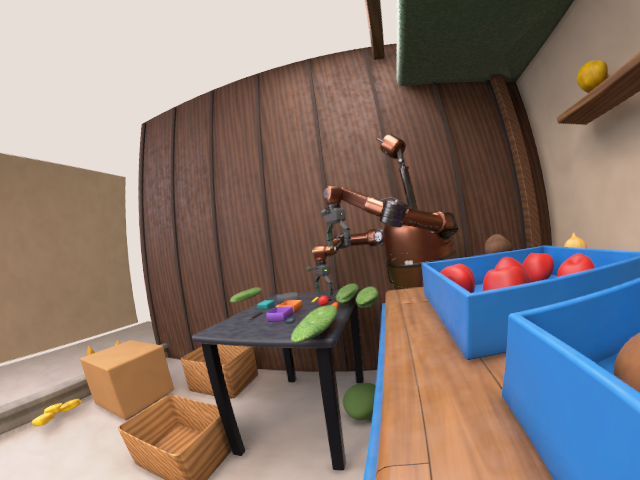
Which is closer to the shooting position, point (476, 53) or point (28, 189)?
point (476, 53)

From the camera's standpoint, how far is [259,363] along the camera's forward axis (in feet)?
7.613

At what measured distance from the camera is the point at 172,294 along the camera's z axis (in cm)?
255.4

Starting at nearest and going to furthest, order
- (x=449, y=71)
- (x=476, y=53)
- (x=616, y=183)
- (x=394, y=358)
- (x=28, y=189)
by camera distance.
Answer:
1. (x=394, y=358)
2. (x=616, y=183)
3. (x=476, y=53)
4. (x=449, y=71)
5. (x=28, y=189)

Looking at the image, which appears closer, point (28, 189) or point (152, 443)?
point (152, 443)

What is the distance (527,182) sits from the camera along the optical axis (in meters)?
1.650

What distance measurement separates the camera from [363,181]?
2088 millimetres

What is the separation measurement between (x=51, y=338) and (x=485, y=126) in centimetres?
588.7

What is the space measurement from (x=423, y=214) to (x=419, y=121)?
49.18 inches

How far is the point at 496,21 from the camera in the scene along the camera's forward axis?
1.057 metres

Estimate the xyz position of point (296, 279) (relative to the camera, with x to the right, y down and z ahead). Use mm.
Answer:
(-193, 325, 2224)

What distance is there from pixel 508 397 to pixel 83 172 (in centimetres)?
548.1

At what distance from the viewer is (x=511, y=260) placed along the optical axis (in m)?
0.680

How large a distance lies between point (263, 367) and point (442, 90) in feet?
9.637

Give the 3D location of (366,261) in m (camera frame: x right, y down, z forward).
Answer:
(0.360, 0.167, 2.089)

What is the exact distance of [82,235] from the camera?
3320 mm

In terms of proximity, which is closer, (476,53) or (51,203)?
(476,53)

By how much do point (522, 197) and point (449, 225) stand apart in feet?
3.739

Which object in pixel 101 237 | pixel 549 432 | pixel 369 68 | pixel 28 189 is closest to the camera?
pixel 549 432

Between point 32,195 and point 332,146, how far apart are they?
14.278ft

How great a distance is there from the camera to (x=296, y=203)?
221.7cm

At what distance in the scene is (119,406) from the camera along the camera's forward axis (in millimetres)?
1290

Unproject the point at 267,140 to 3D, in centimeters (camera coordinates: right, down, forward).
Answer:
(-46.5, -88.1, 227.7)
